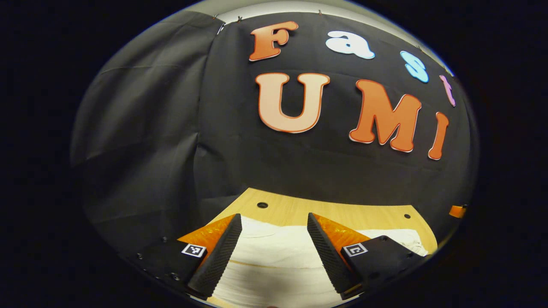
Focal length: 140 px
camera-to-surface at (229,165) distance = 742mm
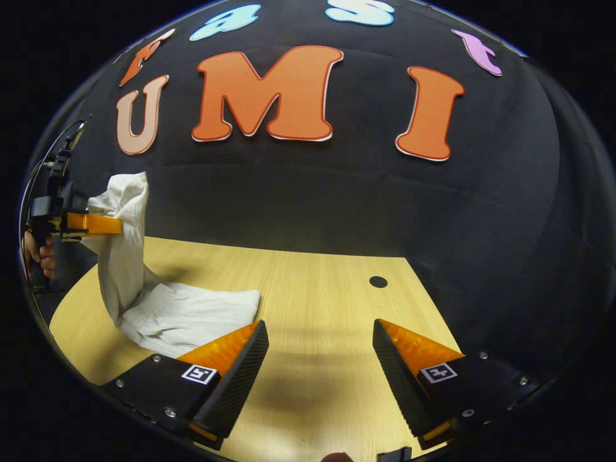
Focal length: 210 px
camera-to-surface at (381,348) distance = 113mm
